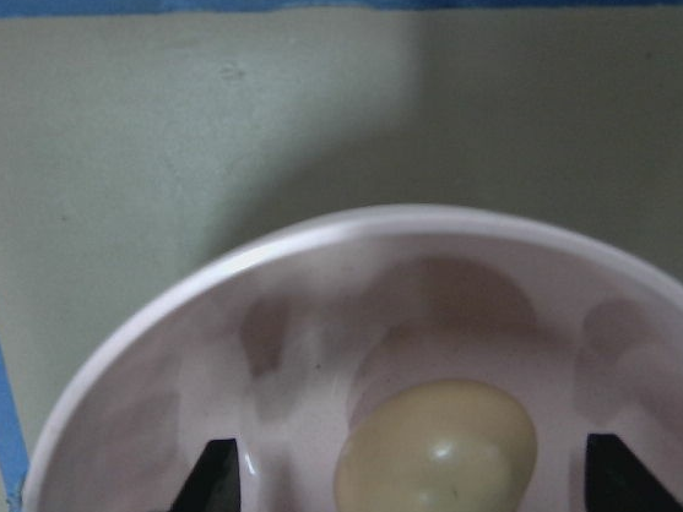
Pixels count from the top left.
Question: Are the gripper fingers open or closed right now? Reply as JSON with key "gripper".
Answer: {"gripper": "open"}

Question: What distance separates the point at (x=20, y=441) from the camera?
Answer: 187 mm

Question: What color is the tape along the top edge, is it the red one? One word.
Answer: Blue

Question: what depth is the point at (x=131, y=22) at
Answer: 146 mm

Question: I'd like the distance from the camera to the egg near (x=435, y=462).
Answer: 146 mm

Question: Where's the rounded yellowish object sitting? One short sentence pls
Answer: It's inside the pale pink bowl-like container.

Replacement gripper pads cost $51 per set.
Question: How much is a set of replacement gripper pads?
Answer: $51 per set

